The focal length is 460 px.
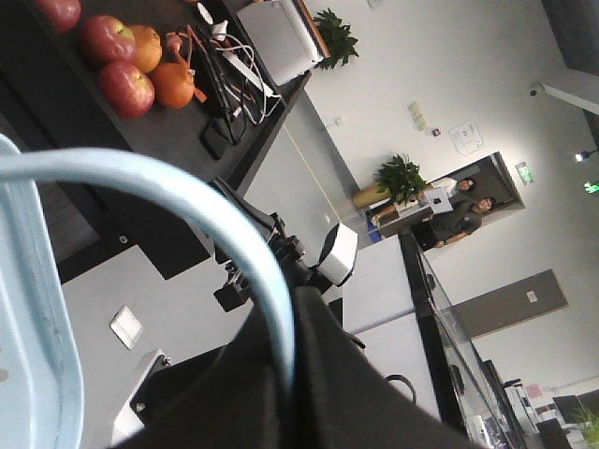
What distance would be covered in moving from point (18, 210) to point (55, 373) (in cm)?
9.2

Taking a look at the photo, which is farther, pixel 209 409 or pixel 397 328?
pixel 397 328

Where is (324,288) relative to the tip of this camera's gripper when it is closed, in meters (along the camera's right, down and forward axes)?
(0.047, 0.081, 0.507)

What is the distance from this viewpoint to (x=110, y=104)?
78.0cm

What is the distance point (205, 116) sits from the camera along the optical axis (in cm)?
125.0

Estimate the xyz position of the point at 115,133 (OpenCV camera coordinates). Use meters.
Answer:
(-0.260, -0.111, 0.696)

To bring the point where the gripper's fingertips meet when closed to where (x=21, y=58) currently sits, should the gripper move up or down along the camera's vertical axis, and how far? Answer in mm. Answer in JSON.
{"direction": "up", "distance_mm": 241}

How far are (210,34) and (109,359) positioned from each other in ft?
3.831

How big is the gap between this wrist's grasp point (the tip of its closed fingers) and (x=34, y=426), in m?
0.196

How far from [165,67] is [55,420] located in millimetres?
854

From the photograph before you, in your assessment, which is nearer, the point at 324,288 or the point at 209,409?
the point at 209,409

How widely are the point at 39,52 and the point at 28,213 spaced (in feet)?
1.708

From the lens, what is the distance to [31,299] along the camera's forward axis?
0.244m

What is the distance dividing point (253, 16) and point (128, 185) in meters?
2.277

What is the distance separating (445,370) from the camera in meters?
2.099

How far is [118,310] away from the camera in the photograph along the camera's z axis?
169.5 centimetres

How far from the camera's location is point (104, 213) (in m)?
0.808

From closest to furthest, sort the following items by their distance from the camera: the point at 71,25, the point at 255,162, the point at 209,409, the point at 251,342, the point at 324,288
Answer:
the point at 209,409
the point at 251,342
the point at 324,288
the point at 71,25
the point at 255,162

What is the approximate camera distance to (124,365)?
5.266 ft

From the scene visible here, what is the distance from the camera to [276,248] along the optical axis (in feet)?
1.830

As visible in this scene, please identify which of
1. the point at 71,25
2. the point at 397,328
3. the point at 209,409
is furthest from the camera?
the point at 397,328

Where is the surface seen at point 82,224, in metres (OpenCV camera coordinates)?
(-0.368, 0.030, 0.830)

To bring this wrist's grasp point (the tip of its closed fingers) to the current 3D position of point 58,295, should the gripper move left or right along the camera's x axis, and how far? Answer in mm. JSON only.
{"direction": "left", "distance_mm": 122}

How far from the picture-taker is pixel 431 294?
282.4cm

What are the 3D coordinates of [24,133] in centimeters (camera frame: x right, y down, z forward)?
(-42.2, -11.9, 74.3)

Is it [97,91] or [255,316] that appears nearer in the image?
[255,316]

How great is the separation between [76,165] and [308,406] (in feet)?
0.193
